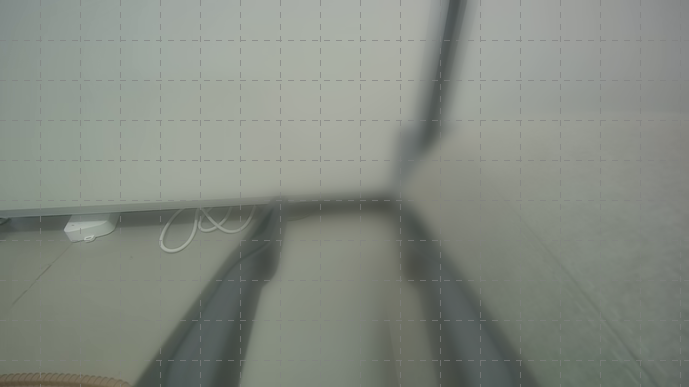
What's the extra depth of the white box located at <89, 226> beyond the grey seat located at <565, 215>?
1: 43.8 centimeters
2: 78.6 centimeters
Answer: 1
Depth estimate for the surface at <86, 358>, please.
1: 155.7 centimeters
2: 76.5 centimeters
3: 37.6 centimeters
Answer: 3
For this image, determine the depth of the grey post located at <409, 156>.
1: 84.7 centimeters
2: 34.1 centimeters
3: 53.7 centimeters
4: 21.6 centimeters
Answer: 3
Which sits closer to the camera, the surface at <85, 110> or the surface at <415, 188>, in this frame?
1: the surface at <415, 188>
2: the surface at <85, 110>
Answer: 1
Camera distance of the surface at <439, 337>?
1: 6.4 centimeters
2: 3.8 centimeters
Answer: 1
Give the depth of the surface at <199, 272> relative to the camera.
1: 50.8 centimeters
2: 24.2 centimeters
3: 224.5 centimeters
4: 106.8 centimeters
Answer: 1
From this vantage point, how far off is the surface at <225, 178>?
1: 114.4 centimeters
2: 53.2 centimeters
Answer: 2
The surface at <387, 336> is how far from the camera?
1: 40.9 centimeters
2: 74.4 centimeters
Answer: 1
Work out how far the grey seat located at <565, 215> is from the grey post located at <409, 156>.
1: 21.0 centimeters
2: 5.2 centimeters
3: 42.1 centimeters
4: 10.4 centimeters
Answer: 3
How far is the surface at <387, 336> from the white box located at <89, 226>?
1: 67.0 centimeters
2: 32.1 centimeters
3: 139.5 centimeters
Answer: 1
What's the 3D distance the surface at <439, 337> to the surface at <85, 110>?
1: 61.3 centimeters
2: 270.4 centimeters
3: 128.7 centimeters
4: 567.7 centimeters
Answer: 1
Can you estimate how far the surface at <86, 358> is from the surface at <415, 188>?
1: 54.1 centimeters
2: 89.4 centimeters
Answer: 1
